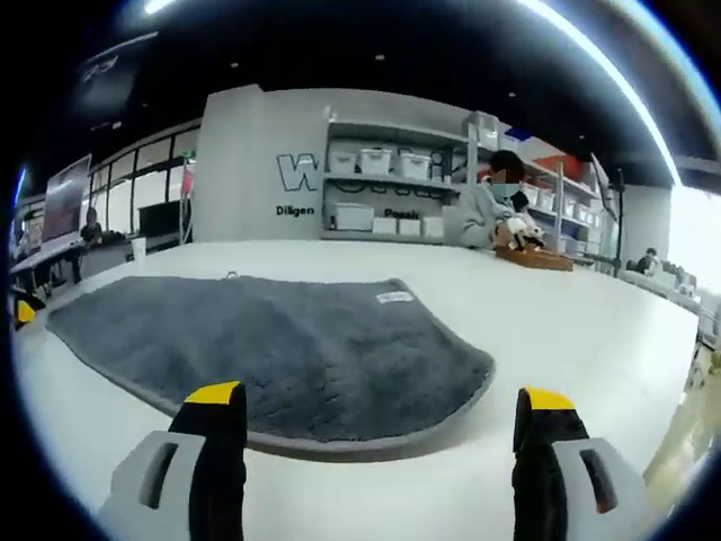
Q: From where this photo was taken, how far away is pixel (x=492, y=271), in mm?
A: From the lens, pixel (x=492, y=271) is about 676 mm away.
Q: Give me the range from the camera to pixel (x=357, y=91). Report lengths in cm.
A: Pixel (x=357, y=91) sits 231.5 cm from the camera.
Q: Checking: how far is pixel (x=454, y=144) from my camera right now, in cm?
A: Pixel (x=454, y=144) appears at a camera distance of 231.0 cm.
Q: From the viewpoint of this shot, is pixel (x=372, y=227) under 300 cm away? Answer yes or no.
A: yes
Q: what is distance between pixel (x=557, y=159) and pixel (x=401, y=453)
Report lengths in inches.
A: Pixel (x=557, y=159) and pixel (x=401, y=453) sit about 193.7 in from each other.
